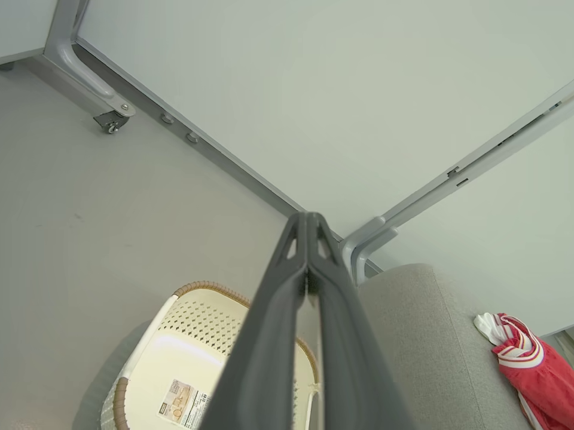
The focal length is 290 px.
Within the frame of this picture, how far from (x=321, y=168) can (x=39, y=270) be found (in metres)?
0.659

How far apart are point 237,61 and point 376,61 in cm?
32.7

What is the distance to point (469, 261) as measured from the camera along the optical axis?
99.1 cm

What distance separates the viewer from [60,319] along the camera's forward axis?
0.446 m

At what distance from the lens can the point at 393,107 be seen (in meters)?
0.708

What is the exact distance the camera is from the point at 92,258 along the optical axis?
525 mm

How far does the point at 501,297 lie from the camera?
1084 millimetres

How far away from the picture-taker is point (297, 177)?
86.7cm

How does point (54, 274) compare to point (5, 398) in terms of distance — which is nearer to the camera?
point (5, 398)

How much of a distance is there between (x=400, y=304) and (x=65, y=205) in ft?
2.327

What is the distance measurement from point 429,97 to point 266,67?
401 mm

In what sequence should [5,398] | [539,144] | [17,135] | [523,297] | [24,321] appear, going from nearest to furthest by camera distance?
[5,398], [24,321], [17,135], [539,144], [523,297]

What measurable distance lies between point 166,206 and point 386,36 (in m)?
0.628

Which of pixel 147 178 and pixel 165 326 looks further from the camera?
pixel 147 178

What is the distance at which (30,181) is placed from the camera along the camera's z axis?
0.522 m

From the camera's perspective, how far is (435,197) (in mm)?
856

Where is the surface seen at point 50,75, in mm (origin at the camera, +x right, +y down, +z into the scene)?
(-546, -322, 659)

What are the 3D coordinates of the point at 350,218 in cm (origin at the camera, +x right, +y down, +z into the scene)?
(20.8, 1.2, 93.9)

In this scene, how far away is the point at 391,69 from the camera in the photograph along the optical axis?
65.7 cm

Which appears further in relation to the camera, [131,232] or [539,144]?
[539,144]

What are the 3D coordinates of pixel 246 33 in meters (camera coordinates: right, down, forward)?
(-0.090, -0.412, 0.644)

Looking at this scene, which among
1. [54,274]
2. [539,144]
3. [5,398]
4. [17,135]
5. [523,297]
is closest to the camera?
[5,398]

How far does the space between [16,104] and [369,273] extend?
40.70 inches
